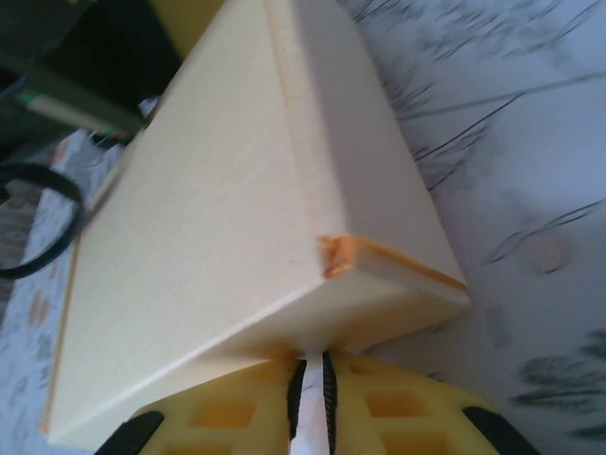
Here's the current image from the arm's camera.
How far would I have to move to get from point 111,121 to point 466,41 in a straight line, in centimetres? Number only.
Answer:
11.2
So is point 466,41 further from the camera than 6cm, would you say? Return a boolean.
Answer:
True
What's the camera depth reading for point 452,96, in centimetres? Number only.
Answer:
10.2
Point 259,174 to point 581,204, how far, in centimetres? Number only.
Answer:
6.7
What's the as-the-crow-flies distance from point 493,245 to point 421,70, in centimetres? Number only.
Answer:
5.8
